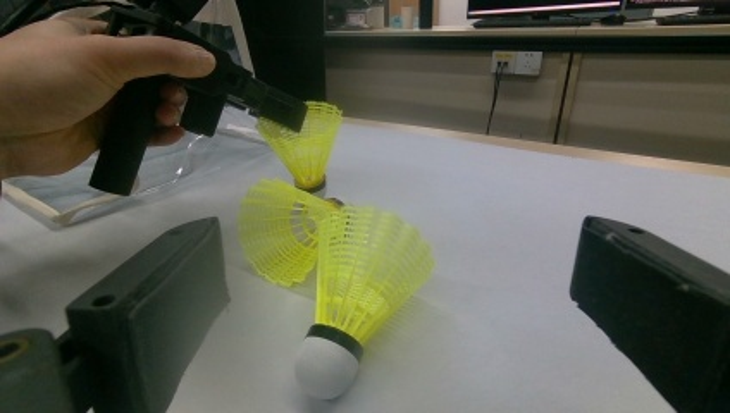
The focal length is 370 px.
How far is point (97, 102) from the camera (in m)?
0.20
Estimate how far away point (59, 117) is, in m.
0.19
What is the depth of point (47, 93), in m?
0.18
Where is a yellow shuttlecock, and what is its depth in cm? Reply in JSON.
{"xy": [376, 260], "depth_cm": 17.8}
